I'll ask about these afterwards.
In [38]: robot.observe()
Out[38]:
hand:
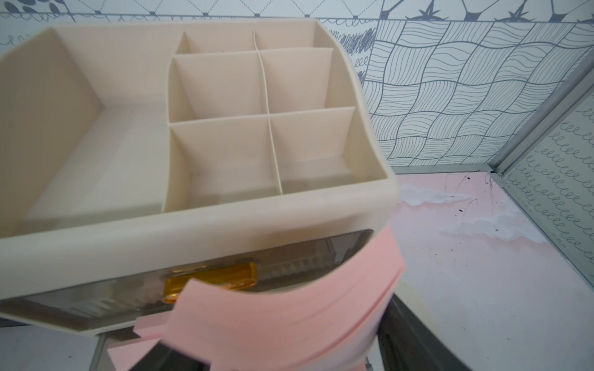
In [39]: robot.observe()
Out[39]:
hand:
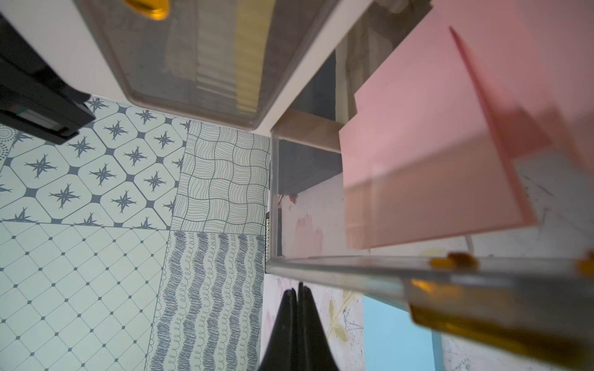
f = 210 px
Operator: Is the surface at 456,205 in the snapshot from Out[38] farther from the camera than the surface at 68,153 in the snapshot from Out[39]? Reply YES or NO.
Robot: NO
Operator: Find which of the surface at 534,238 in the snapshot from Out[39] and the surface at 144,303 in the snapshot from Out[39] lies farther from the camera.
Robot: the surface at 144,303 in the snapshot from Out[39]
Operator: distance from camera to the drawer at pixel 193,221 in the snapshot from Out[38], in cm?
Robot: ~8.6 cm
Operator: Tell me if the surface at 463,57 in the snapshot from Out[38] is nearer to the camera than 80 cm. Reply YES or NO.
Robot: YES
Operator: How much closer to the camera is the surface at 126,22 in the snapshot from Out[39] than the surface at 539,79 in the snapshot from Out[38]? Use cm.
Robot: 30.7 cm
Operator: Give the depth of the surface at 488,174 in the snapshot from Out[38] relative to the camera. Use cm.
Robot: ~50.0 cm
